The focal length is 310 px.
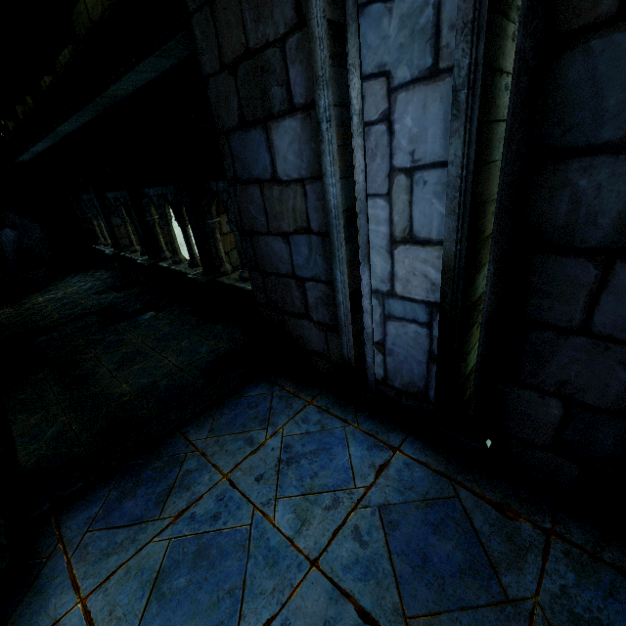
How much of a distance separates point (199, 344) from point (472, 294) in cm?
561

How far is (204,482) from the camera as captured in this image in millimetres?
2602

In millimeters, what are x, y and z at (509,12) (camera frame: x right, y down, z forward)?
(1049, -1608, 1674)

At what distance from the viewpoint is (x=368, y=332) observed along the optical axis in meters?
2.78

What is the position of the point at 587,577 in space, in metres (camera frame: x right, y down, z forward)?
(1.54, 1.49, 1.76)

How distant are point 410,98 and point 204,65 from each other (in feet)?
6.81

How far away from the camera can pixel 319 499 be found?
2.35 m

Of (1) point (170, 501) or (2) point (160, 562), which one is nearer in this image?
(2) point (160, 562)

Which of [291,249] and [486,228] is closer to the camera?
[486,228]

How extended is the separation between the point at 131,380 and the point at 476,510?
18.6ft

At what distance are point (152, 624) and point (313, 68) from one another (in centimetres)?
360

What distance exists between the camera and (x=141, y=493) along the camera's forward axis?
8.48ft

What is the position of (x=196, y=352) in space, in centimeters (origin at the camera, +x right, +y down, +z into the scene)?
(-235, 80, 630)

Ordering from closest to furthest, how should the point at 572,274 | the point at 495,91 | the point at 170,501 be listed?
the point at 572,274 → the point at 495,91 → the point at 170,501

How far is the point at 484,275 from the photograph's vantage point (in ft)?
8.02

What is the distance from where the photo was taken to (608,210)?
1454 millimetres

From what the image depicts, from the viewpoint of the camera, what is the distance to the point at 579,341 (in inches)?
68.7

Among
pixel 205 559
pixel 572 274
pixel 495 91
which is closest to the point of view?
pixel 572 274

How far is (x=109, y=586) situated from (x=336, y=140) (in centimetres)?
337

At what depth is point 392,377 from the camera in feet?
9.23

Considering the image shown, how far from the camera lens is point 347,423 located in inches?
117

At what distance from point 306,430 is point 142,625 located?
1.63 metres

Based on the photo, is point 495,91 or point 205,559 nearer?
point 495,91
